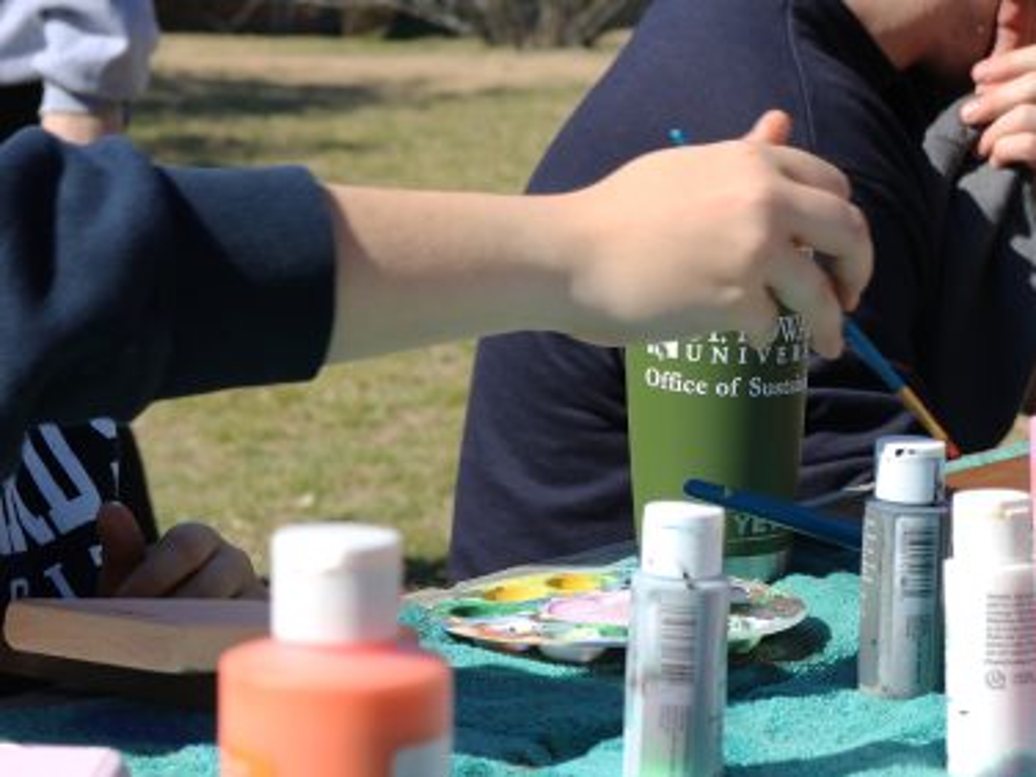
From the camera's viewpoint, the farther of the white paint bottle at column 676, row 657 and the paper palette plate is the paper palette plate.
